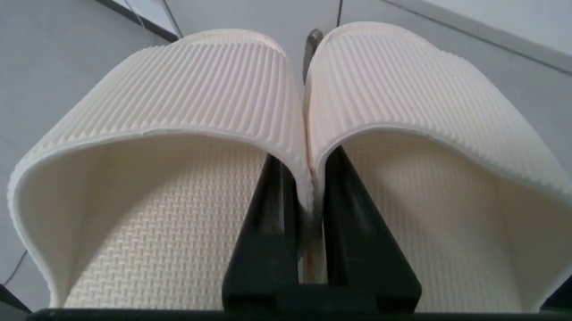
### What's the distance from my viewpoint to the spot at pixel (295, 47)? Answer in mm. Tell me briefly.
342mm.

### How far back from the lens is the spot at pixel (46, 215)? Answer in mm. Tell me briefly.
Roughly 105mm from the viewpoint.

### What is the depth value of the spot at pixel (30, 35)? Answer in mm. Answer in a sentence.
That's 1360mm.

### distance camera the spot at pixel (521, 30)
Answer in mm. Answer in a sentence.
It's 200mm away.

